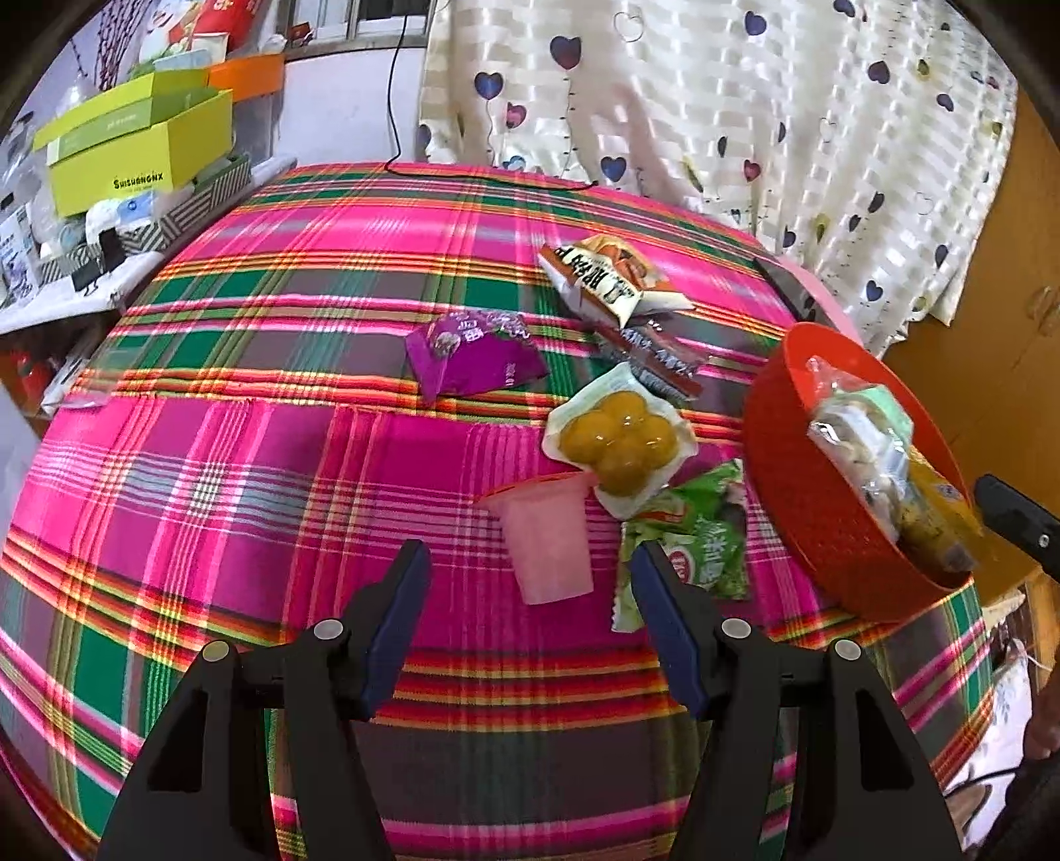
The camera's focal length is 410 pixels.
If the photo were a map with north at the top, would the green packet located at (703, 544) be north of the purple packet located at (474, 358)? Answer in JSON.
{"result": "no"}
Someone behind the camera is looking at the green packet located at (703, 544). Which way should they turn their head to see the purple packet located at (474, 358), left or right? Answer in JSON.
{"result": "left"}
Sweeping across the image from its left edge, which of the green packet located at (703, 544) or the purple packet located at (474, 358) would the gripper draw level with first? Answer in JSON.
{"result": "the purple packet"}
